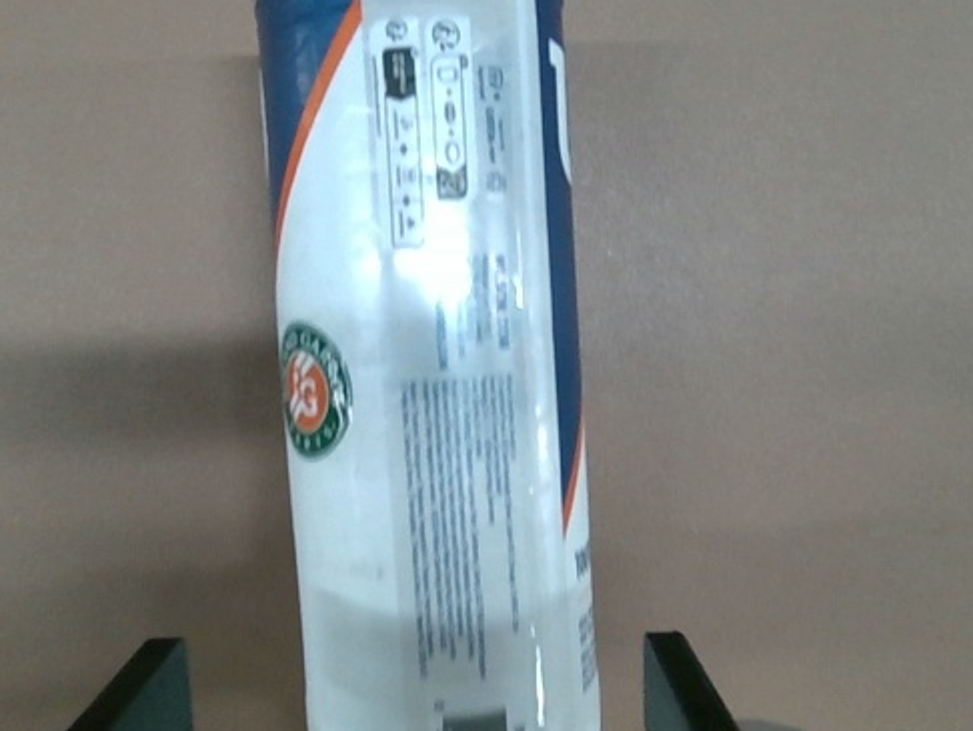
The move that takes the tool tip to the can near (x=435, y=387), in its own frame, is 0 cm right, 6 cm up and 0 cm back.
